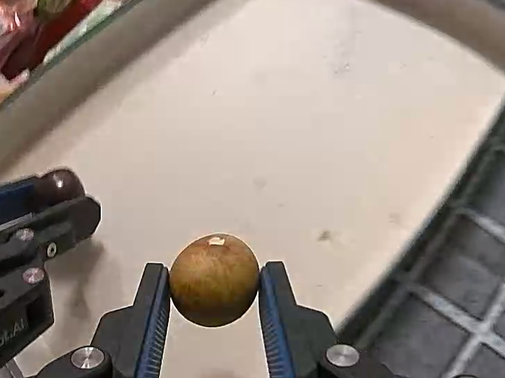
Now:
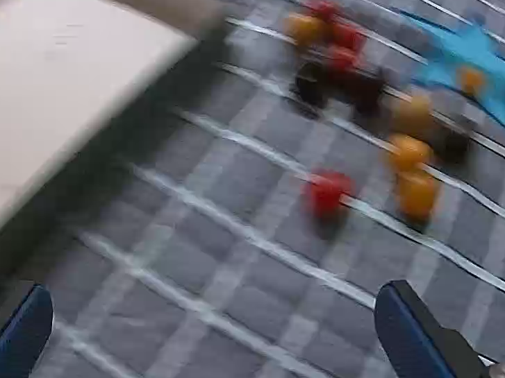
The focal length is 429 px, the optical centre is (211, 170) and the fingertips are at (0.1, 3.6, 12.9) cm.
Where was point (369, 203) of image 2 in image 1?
out of view
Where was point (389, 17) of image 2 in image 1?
out of view
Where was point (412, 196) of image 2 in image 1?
out of view
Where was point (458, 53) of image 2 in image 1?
out of view
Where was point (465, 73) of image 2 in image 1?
out of view
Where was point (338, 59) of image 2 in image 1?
out of view
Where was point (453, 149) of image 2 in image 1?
out of view
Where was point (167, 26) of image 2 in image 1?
[450, 38]
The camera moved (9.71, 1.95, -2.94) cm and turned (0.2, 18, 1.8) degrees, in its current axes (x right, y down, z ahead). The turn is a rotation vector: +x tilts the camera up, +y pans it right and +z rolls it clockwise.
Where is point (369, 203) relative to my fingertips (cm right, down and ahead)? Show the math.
In image 1: out of view, so can't triangulate
Depth ≈ 20.8 cm
Right of the camera ≈ 8.1 cm
Down from the camera ≈ 1.7 cm
Offset = (right, down, depth) − fingertips = (8.1, 1.7, 20.8) − (0.1, 3.6, 12.9) = (8.0, -1.9, 7.9) cm
If I closed now, would that point be between the fingertips? no
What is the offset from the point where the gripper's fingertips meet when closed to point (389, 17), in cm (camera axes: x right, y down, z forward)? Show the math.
In image 1: out of view, so can't triangulate
Depth ≈ 27.3 cm
Right of the camera ≈ 12.7 cm
Down from the camera ≈ -10.9 cm
Offset = (right, down, depth) − fingertips = (12.7, -10.9, 27.3) − (0.1, 3.6, 12.9) = (12.6, -14.5, 14.4) cm
If I closed now, would that point be between the fingertips? no
